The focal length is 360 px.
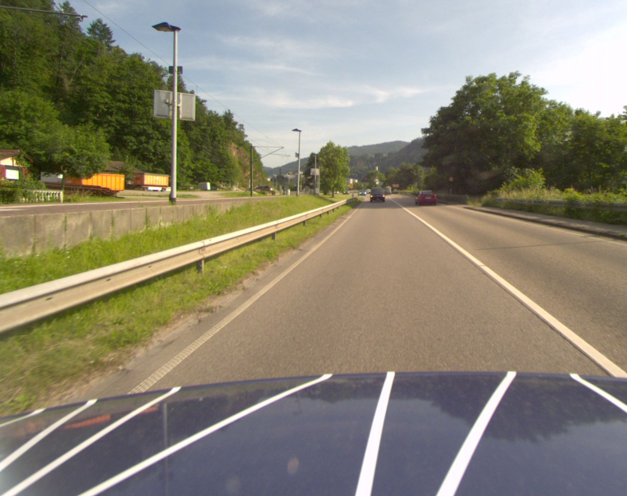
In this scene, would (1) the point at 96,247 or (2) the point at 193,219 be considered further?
(2) the point at 193,219

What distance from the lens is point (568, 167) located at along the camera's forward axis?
29898 mm

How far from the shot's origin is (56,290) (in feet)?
17.9

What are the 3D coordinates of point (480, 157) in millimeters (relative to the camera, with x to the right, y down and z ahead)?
(16360, -8685, 31676)

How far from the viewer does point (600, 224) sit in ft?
35.8

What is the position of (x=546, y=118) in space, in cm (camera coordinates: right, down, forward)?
(2486, -1349, 3239)

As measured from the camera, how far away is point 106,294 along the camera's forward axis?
458 cm

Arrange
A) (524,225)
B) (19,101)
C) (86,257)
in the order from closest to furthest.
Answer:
(86,257) < (524,225) < (19,101)

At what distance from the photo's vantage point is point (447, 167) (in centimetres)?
3309

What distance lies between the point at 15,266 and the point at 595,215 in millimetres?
15416

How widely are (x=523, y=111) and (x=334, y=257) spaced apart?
107 ft

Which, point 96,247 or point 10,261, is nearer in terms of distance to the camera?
point 10,261

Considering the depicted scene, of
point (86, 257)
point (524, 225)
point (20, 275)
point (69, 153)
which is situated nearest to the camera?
point (20, 275)

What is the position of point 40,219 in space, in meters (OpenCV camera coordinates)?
(-4.53, -0.58, 7.35)

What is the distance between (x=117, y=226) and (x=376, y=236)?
793cm

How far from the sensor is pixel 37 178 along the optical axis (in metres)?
26.6

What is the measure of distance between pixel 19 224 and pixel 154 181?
80565mm

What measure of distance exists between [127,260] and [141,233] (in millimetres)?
1888

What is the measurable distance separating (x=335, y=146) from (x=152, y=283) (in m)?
73.1

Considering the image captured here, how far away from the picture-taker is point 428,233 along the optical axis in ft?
42.5

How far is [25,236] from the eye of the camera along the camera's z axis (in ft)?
19.4

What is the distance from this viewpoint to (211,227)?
9991mm

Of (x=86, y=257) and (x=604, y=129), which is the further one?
(x=604, y=129)
